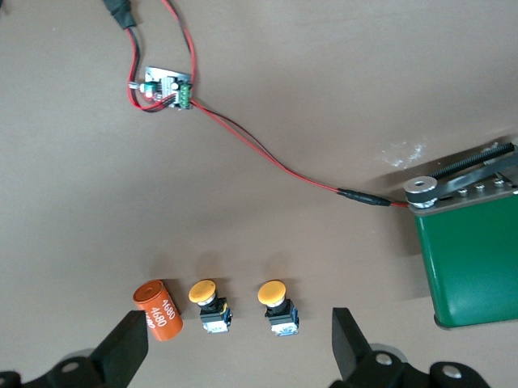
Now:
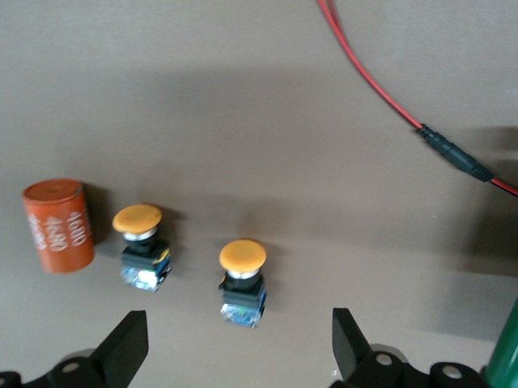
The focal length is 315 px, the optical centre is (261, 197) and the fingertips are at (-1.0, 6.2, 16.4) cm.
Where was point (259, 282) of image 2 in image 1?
[288, 304]
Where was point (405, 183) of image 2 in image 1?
[347, 219]
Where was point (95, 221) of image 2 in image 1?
[175, 300]
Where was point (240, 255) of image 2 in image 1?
[270, 292]
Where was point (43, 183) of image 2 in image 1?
[140, 288]
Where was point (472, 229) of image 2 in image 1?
[399, 231]
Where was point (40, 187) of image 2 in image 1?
[140, 292]
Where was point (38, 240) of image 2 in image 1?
[150, 323]
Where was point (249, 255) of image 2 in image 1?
[275, 290]
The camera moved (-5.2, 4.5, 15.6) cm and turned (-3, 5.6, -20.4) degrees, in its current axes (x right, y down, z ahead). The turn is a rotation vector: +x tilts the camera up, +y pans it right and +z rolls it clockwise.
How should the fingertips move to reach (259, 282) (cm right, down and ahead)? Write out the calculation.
In image 1: (288, 304)
Lens distortion: small
With the camera's turn undone = (288, 304) rotated by (3, -5.6, 20.4) degrees = (222, 284)
Parallax in x = 222 - 259 = -37 px
Pixels from centre = 222 - 261 = -39 px
Depth = (focal length · move right - pixels from centre · move ahead) / parallax = (315 · (-5.2) - (-39) · 15.6) / (-37) = (-1638 - (-608.4)) / (-37) = -1029.6 / (-37) = 27.8 cm
Right of the camera = (x - centre x) · depth / focal length = (259 - 261) · 27.8 / 315 = -0.2 cm
Down from the camera = (y - centre y) · depth / focal length = (282 - 197) · 27.8 / 315 = 7.5 cm
From the fingertips = (right, down, depth) - fingertips = (-0.2, 7.5, 27.8) - (-1.0, 6.2, 16.4) = (0.8, 1.3, 11.4) cm
Between the fingers? no
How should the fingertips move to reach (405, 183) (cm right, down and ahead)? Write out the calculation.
In image 1: (347, 219)
Lens distortion: small
With the camera's turn undone = (347, 219) rotated by (3, -5.6, 20.4) degrees = (305, 225)
Parallax in x = 305 - 405 = -100 px
Pixels from centre = 305 - 261 = 44 px
Depth = (focal length · move right - pixels from centre · move ahead) / parallax = (315 · (-5.2) - 44 · 15.6) / (-100) = (-1638 - 686.4) / (-100) = -2324.4 / (-100) = 23.2 cm
Right of the camera ≈ 10.8 cm
Down from the camera ≈ -1.1 cm
From the fingertips = (right, down, depth) - fingertips = (10.8, -1.1, 23.2) - (-1.0, 6.2, 16.4) = (11.8, -7.3, 6.8) cm
Between the fingers? no
